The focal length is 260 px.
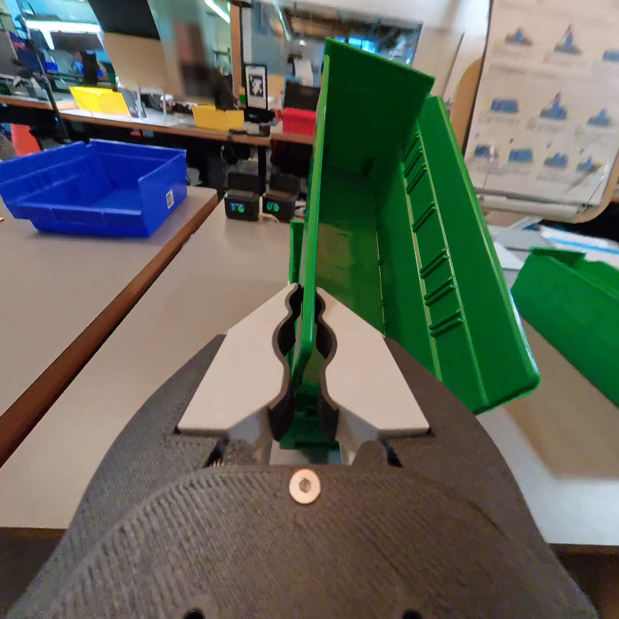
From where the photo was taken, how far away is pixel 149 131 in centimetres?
164.4

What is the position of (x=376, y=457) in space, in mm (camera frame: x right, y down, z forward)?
(15, 33, 58)

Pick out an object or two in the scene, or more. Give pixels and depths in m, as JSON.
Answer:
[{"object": "long green bin", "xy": [395, 234], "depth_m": 0.245}, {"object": "blue bin", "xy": [97, 191], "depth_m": 0.602}]

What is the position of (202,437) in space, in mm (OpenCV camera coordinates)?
(-26, 31, 62)

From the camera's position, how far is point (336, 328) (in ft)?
0.325

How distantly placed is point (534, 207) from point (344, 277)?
0.476 metres

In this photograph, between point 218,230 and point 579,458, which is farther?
point 218,230

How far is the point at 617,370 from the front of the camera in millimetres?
316

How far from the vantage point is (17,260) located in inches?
15.25

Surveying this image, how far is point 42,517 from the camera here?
0.181 meters

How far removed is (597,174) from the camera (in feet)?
1.568

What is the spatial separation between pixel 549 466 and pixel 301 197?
8.780 ft

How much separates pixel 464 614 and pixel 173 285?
0.434 m

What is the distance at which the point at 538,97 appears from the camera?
1.466ft

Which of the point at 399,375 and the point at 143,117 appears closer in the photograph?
the point at 399,375

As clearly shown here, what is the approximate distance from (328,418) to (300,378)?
1.91 inches

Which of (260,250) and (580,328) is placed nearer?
(580,328)

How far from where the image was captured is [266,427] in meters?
0.068
